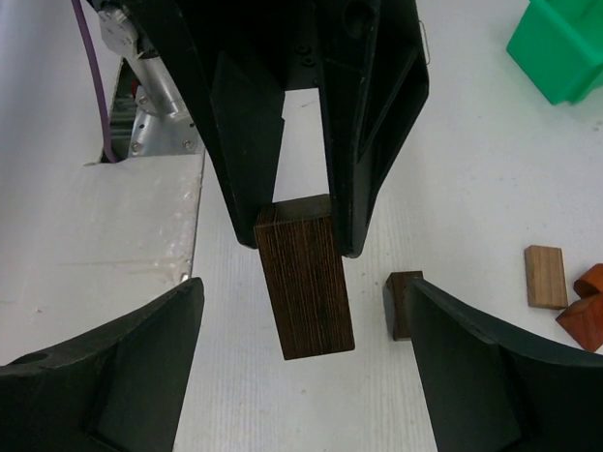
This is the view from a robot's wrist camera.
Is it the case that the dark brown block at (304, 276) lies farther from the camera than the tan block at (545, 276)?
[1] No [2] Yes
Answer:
[1]
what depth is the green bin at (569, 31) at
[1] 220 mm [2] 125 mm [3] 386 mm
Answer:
[3]
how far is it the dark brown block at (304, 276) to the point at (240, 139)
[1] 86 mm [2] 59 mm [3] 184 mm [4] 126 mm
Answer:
[2]
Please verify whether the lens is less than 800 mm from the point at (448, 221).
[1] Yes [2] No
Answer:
[1]
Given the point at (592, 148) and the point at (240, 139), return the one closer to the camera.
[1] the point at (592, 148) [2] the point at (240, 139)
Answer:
[2]
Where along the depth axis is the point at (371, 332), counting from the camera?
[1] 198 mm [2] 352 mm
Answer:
[2]
